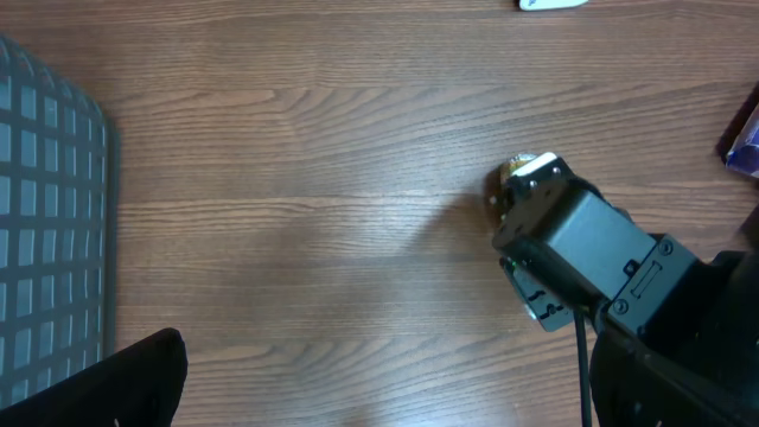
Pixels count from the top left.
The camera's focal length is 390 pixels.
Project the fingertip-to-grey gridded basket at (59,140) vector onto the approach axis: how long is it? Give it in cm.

25.1 centimeters

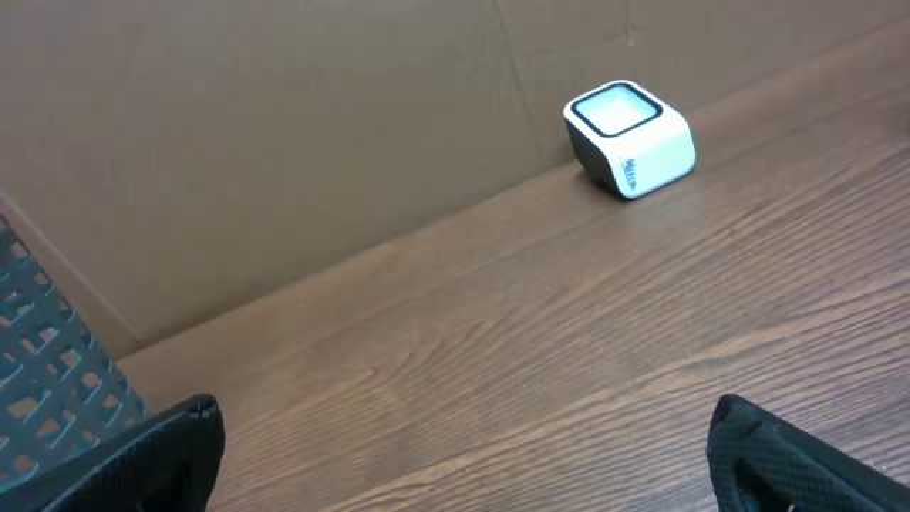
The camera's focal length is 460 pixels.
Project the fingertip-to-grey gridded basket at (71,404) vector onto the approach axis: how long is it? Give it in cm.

15.6 centimeters

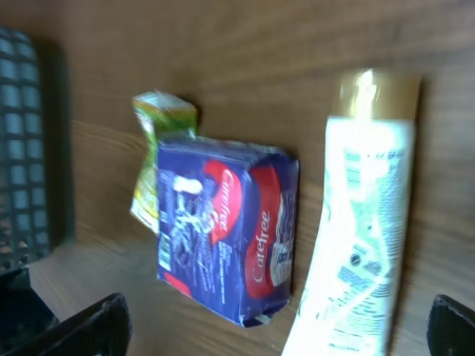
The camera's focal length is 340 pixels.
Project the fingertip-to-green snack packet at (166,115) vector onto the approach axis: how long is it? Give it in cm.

22.6 centimeters

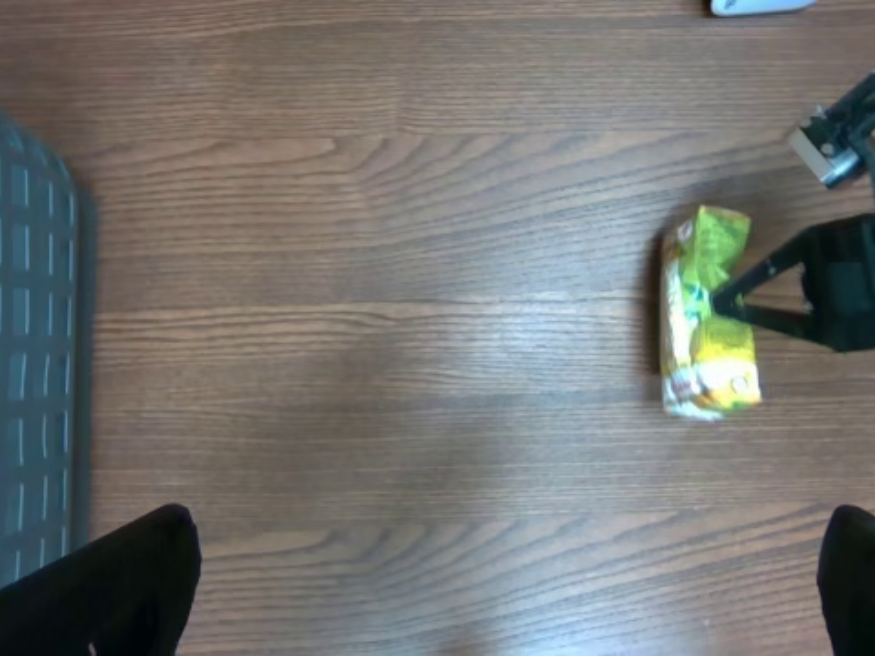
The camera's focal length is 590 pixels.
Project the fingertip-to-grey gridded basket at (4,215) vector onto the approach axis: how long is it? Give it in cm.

25.2 centimeters

